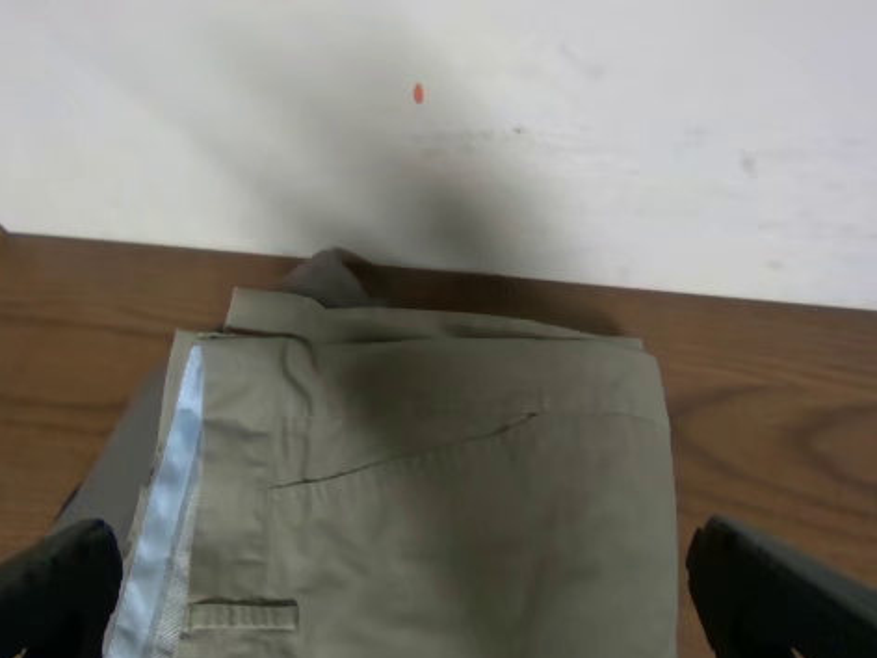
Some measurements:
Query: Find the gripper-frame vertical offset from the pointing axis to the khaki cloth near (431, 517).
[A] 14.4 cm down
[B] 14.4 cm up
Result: A
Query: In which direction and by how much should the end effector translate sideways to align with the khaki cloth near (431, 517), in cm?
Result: 1.3 cm right
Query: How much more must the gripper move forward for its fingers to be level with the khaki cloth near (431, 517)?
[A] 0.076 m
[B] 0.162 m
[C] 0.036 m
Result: B
